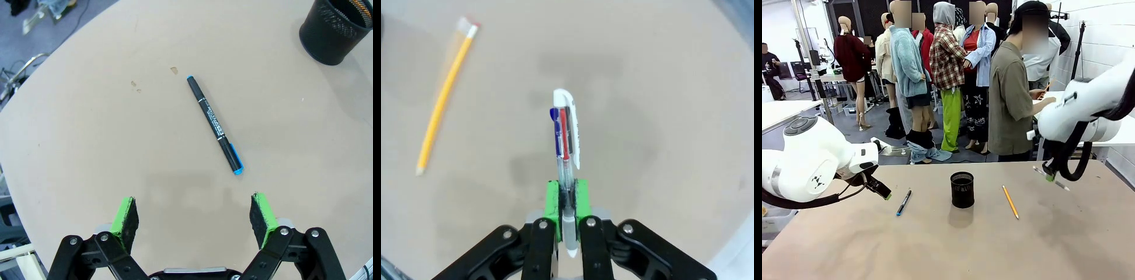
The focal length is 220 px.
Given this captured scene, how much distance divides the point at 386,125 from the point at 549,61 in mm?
211

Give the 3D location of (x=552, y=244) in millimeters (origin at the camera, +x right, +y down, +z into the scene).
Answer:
(-6, 44, 87)

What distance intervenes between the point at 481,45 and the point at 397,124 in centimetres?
13.8

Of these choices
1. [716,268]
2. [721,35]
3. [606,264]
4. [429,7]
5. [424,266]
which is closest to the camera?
[606,264]

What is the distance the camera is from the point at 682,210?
0.253 meters

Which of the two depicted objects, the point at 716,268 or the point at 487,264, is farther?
the point at 716,268

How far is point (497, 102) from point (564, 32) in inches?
3.68

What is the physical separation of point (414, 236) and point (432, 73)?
0.227 m

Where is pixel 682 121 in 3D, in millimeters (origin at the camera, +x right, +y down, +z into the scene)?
(128, -21, 224)

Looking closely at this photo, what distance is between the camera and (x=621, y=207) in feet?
0.806

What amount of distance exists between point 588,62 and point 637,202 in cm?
16.5

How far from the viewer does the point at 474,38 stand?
0.191 metres

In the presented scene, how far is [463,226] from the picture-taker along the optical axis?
242 millimetres

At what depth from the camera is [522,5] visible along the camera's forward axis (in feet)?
0.610

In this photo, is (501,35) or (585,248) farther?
(501,35)

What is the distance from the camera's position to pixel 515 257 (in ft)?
0.297

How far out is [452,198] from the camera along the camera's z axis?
233 millimetres

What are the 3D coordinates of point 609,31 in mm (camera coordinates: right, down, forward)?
(41, -106, 197)

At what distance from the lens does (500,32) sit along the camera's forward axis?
0.629 ft

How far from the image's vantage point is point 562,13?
0.624 feet

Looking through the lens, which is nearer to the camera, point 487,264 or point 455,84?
point 487,264

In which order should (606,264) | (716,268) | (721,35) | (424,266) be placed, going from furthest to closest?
(716,268) > (424,266) > (721,35) > (606,264)
